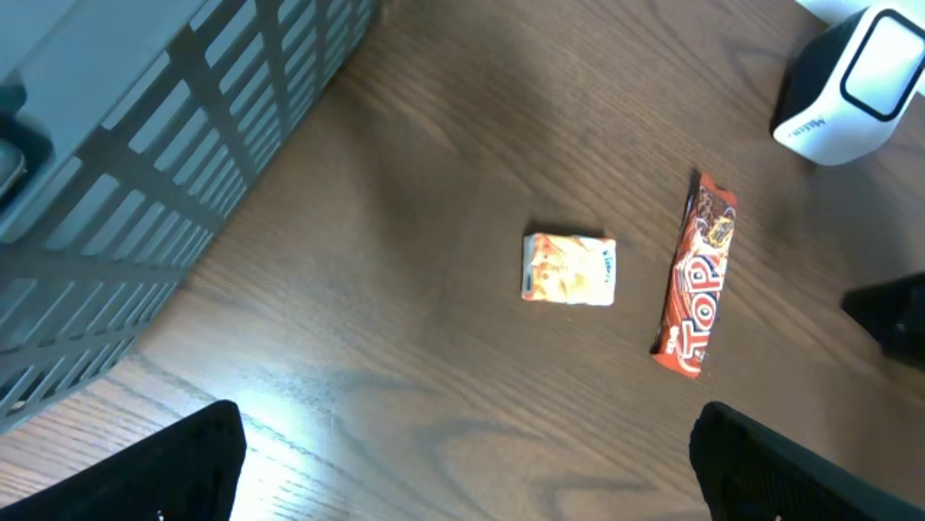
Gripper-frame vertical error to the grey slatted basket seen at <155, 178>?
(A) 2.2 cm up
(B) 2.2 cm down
(A)
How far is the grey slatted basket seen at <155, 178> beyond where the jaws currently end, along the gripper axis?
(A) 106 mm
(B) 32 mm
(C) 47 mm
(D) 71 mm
(A)
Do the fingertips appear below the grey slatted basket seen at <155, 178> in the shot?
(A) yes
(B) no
(A)
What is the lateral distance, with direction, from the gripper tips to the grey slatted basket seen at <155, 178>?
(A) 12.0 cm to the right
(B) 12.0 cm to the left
(B)
